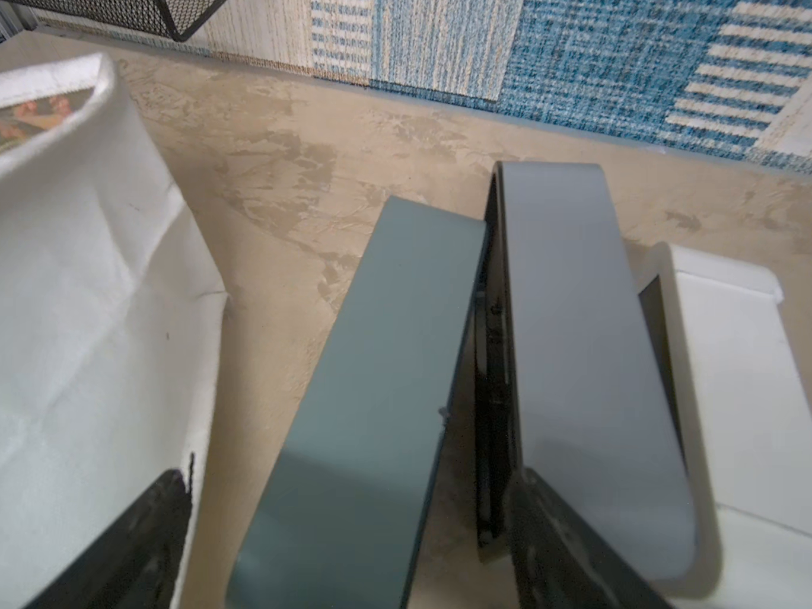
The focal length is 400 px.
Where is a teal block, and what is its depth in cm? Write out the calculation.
Location: (371, 379)
Edges: (299, 406), (442, 442)
Span in pixels = √((442 − 299)² + (442 − 406)²) = 147 px
Physical span ≈ 4.2 cm
Depth = focal length × physical span ÷ span in pixels = 400 × 4.2 ÷ 147 = 11.4 cm
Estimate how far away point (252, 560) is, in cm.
9.9
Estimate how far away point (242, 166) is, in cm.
34.1
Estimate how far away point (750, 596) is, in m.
0.12
